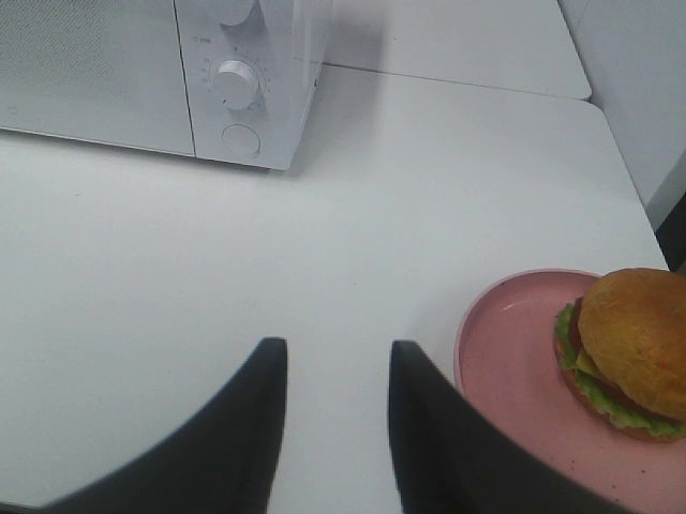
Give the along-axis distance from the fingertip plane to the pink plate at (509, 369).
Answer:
8.9 in
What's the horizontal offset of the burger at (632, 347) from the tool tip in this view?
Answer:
right: 6.9 in
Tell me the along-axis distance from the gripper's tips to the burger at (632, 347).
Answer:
6.8 in
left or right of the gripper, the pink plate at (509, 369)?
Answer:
right
